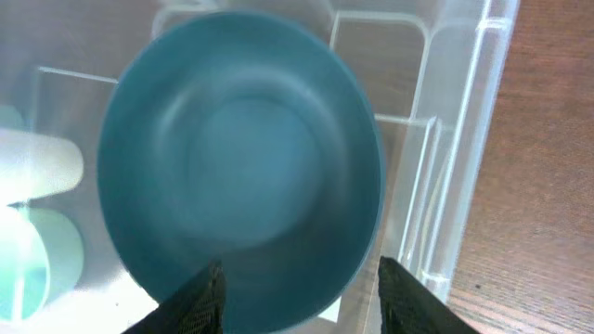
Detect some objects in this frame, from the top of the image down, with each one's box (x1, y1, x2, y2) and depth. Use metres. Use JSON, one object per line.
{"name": "clear plastic container", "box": [0, 0, 518, 334], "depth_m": 0.220}
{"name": "white cup", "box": [0, 128, 84, 206], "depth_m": 0.285}
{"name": "light green cup", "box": [0, 207, 84, 322], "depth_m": 0.288}

